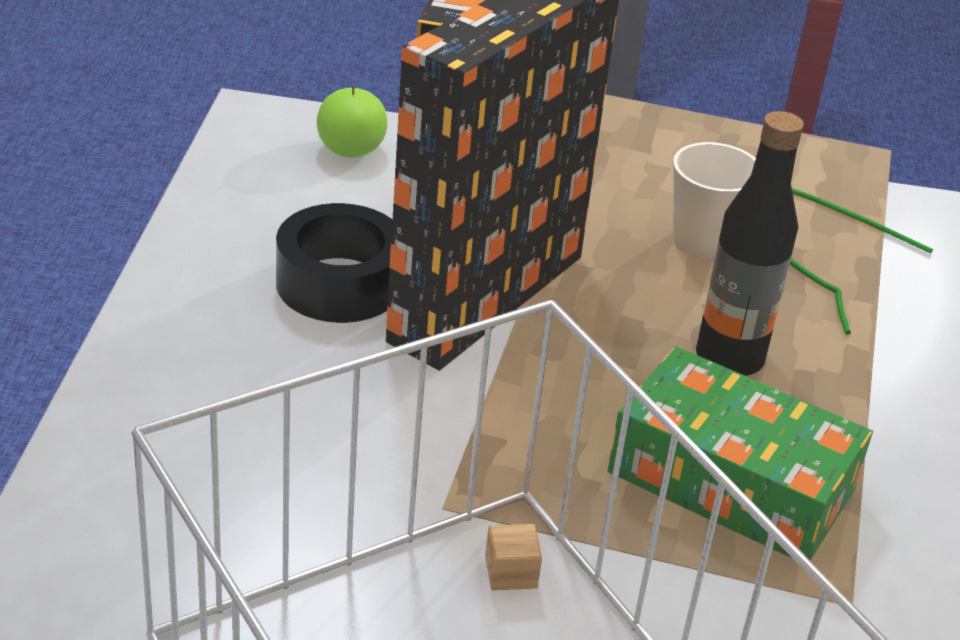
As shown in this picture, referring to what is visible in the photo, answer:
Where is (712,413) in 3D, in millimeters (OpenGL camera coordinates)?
(175, -71, -1194)

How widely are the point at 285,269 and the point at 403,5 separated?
242.1cm

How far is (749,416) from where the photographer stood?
119.5 centimetres

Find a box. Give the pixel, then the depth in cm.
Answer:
(493,162), 122.9 cm

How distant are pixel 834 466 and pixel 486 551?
26.2cm

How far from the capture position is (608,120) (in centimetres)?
165.0

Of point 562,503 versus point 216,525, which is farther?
point 562,503

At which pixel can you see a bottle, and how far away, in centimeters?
(753, 254), 125.6 centimeters

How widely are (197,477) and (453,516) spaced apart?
19.6cm

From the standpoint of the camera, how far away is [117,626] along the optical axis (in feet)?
3.509

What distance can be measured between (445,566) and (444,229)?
26.2 cm

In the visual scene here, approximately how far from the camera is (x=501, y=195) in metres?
1.264

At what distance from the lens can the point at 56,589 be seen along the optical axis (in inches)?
42.94

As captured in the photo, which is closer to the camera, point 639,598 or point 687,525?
point 639,598

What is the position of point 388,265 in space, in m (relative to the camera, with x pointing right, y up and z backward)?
(-0.077, 0.046, -1.338)

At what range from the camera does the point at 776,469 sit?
1.151 m

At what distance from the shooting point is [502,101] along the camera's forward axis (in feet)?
3.936

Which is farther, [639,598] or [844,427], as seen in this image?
[844,427]

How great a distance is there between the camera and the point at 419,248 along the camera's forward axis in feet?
4.102
